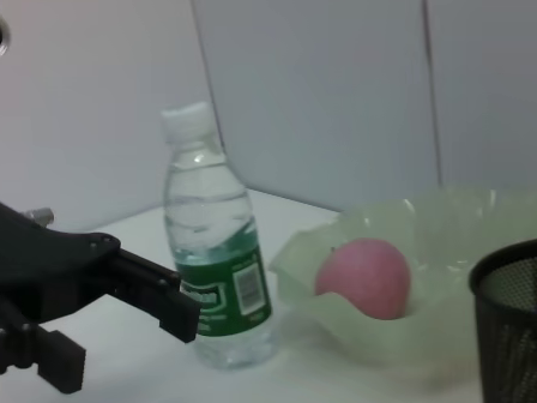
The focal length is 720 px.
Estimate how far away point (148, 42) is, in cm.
86.8
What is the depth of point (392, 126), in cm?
64.8
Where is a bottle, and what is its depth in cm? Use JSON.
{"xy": [210, 216], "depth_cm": 45.9}
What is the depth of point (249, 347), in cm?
49.8
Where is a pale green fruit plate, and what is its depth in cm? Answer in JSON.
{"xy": [447, 228], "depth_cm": 57.1}
